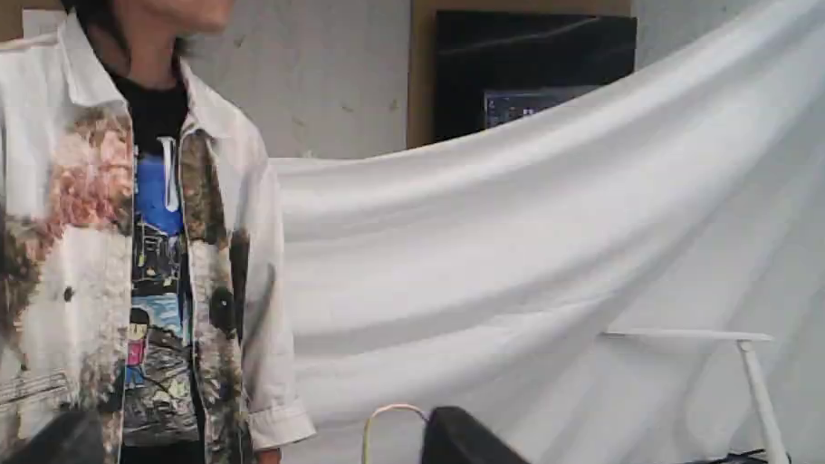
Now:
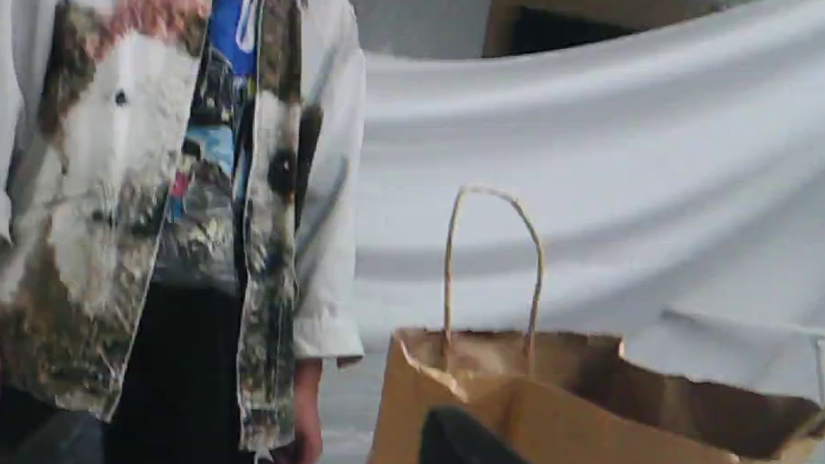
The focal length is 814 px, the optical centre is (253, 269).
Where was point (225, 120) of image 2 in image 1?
[167, 285]
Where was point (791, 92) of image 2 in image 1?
[684, 122]
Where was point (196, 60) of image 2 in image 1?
[128, 237]
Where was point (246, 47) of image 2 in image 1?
[172, 208]
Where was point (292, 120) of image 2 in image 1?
[224, 260]
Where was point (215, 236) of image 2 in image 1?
[178, 394]
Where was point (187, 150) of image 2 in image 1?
[135, 321]
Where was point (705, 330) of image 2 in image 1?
[638, 347]
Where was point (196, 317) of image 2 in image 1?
out of view
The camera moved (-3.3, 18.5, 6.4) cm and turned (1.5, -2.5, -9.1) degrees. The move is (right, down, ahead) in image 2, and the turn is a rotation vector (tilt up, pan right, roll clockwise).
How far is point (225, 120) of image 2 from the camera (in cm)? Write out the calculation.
Same point in image 1: (167, 285)
Lens distortion: small
Corrected for the turn = (167, 285) rotated by (-1.5, 2.5, 9.1) degrees = (199, 295)
Shift in y = 295 - 120 = 175 px
Pixels from centre = 295 - 269 = 26 px
Depth = (focal length * move down - pixels from centre * move ahead) / shift = (814 * 18.5 - 26 * 6.4) / 175 = (15059 - 166.4) / 175 = 14892.6 / 175 = 85.1 cm
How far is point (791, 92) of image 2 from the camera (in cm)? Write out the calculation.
Same point in image 1: (684, 122)
Lens distortion: small
Corrected for the turn = (684, 122) rotated by (-1.5, 2.5, 9.1) degrees = (746, 215)
Shift in y = 215 - 92 = 123 px
Pixels from centre = 215 - 269 = -54 px
Depth = (focal length * move down - pixels from centre * move ahead) / shift = (814 * 18.5 - (-54) * 6.4) / 123 = (15059 - (-345.6)) / 123 = 15404.6 / 123 = 125.2 cm
